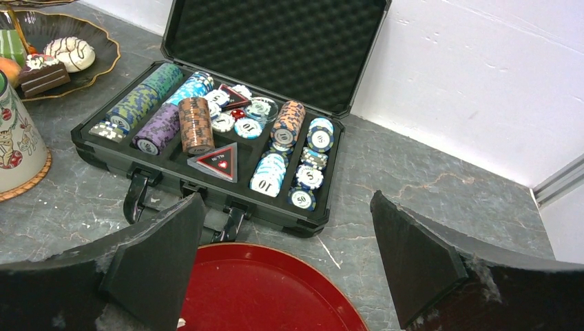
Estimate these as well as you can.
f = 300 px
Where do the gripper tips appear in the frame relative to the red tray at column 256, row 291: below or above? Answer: In the frame, the gripper tips are above the red tray at column 256, row 291.
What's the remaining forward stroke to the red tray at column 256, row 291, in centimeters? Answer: 2.1 cm along the approach axis.
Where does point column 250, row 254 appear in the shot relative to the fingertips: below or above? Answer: Point column 250, row 254 appears below the fingertips in the shot.
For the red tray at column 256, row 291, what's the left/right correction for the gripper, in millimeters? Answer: 37 mm to the left, approximately.
